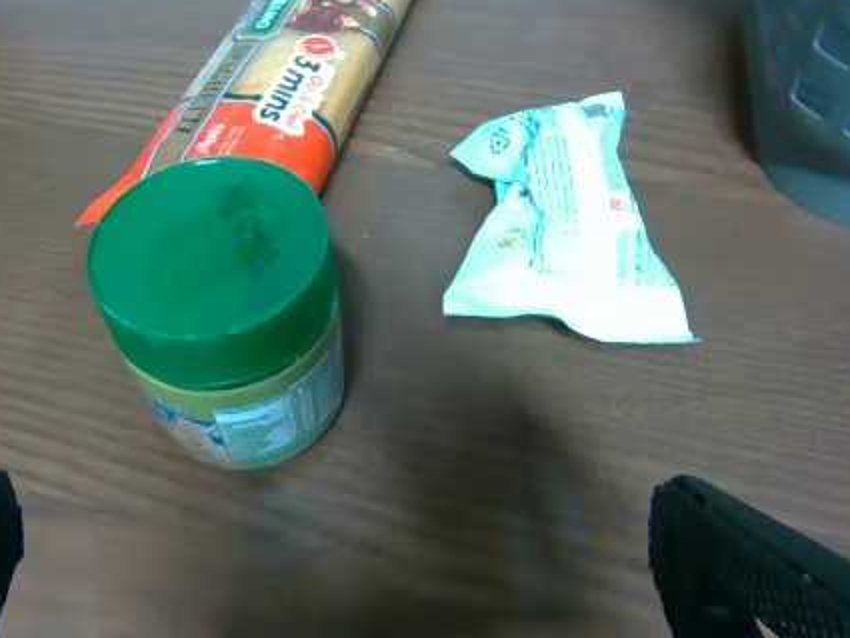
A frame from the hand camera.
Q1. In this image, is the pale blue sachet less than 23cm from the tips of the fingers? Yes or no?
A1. Yes

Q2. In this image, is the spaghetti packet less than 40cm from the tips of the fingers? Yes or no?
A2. Yes

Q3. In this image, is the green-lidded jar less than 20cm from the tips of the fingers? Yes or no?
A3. Yes

